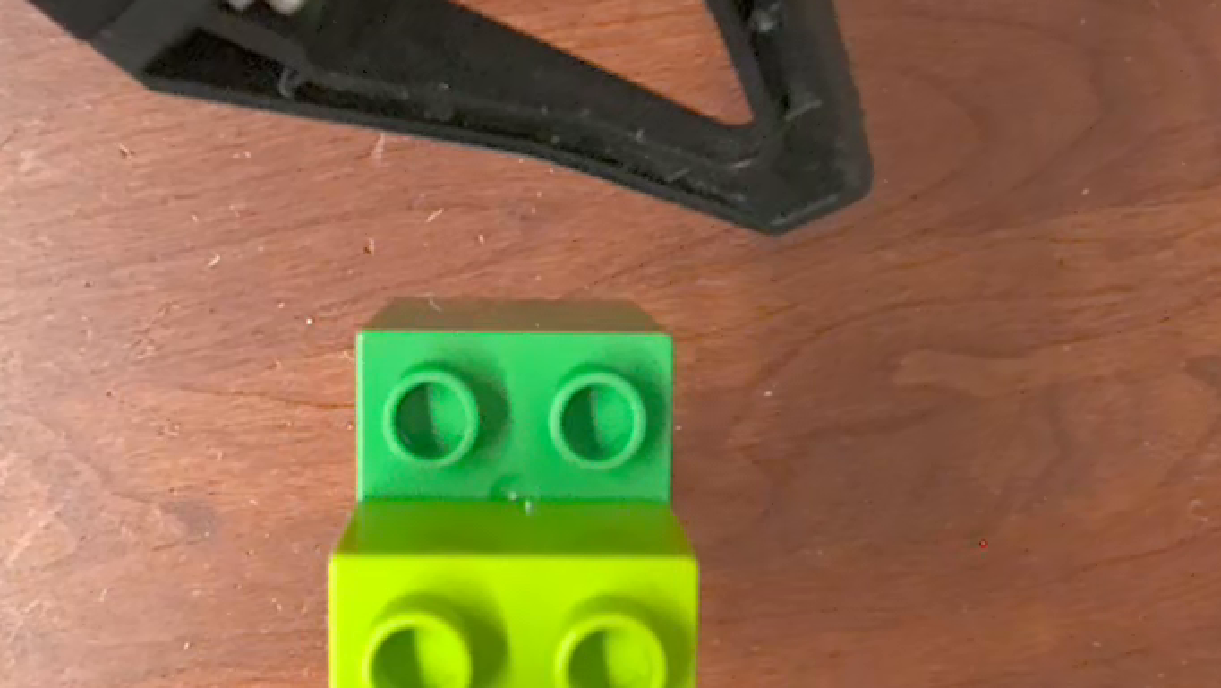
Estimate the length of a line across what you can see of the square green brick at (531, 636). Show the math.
Actual size ≈ 3.0 cm
Edge pixels: (329, 634), (694, 638)
Apparent size = √((694 − 329)² + (638 − 634)²) = 365 px
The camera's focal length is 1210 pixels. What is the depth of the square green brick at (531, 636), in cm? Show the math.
Depth = focal length × actual size / apparent size = 1210 × 3.0 / 365 = 9.9 cm
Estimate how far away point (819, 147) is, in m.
0.137
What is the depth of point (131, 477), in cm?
25.5
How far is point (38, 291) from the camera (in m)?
0.250
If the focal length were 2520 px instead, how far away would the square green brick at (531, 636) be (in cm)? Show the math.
Depth = focal length × actual size / apparent size = 2520 × 3.0 / 365 = 20.7 cm
